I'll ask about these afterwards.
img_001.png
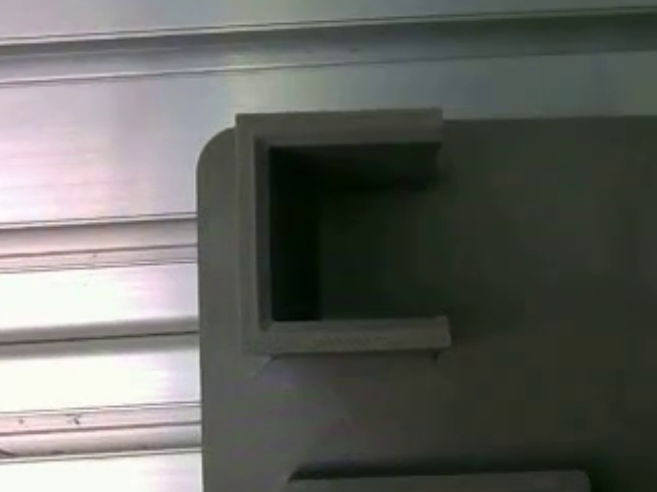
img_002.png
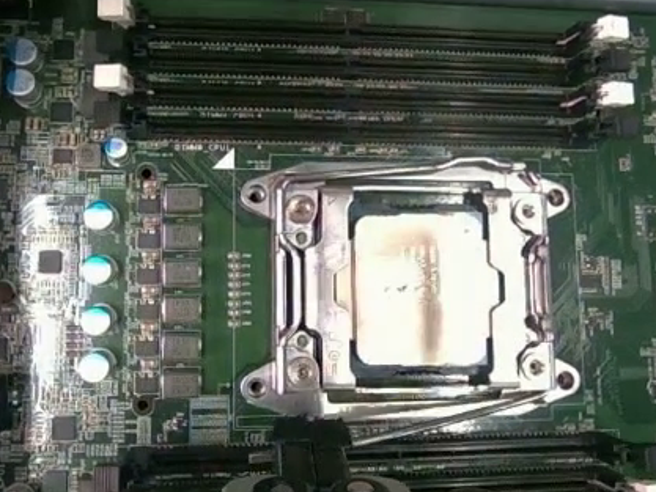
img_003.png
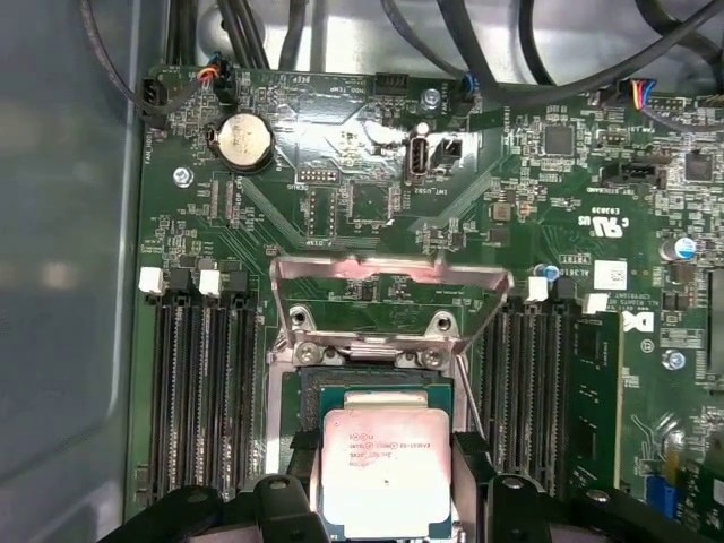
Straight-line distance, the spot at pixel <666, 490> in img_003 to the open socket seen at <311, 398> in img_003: 13.7 centimeters.
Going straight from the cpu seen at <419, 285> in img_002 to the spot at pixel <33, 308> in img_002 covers 11.1 centimeters.
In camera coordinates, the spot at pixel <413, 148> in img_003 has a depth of 16.3 centimeters.
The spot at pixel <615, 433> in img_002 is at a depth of 20.4 centimeters.
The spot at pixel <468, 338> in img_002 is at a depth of 18.8 centimeters.
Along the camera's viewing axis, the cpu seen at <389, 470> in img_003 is 14.4 centimeters out.
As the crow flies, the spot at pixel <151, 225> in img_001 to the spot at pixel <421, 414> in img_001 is 7.0 centimeters.
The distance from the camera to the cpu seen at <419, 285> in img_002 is 18.6 centimeters.
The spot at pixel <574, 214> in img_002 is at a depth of 20.6 centimeters.
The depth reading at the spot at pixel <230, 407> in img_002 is 18.1 centimeters.
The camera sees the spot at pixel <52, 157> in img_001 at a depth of 18.0 centimeters.
